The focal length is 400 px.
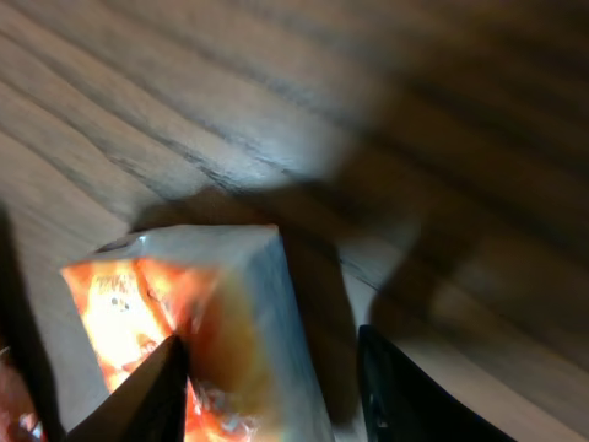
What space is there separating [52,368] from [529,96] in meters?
0.17

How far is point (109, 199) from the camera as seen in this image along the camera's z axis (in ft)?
0.35

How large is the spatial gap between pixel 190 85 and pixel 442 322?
77 millimetres

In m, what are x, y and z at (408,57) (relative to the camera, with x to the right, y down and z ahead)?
(0.020, -0.030, 0.074)

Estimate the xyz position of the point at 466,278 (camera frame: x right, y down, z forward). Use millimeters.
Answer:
(36, 12, 86)

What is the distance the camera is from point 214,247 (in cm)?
8.6

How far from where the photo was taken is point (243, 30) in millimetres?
80

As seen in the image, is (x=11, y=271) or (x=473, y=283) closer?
(x=473, y=283)

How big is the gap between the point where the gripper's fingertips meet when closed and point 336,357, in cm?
2.1

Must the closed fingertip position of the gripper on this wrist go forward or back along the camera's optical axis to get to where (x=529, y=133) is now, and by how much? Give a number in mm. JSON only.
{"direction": "back", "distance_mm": 21}

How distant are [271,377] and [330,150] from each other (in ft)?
0.16

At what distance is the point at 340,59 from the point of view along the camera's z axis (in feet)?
0.25

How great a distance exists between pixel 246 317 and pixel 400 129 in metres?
0.05

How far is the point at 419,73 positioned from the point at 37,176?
105 mm

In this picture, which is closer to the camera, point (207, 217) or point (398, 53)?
point (398, 53)

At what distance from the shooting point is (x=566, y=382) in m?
0.09

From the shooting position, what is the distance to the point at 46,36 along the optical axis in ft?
0.30

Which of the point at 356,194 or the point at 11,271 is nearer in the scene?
the point at 356,194

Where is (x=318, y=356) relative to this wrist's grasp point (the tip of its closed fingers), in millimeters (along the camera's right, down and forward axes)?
(15, 1, 10)

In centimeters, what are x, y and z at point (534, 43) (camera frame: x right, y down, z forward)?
(3.9, -2.9, 6.8)

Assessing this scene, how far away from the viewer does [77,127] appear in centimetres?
10.0

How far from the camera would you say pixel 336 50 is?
0.08m

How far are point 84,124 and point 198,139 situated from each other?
3.4cm

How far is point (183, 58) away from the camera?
0.09 metres

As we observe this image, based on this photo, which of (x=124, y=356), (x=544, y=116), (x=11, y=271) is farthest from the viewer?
(x=11, y=271)

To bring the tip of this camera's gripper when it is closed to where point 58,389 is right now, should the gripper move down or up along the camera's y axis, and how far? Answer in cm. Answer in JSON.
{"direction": "down", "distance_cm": 3.2}

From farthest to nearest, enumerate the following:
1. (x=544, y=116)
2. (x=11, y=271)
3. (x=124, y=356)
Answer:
1. (x=11, y=271)
2. (x=124, y=356)
3. (x=544, y=116)
